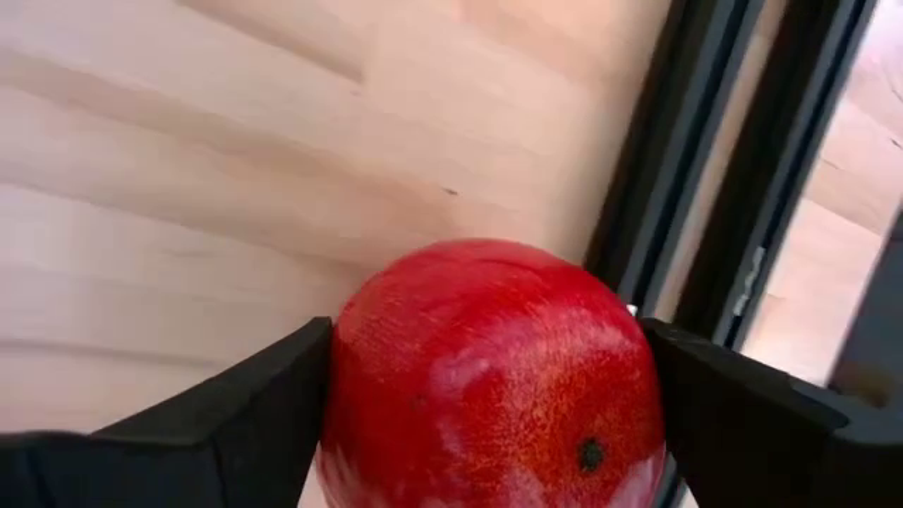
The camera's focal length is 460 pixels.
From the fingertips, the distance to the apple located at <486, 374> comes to 3.4 centimetres.
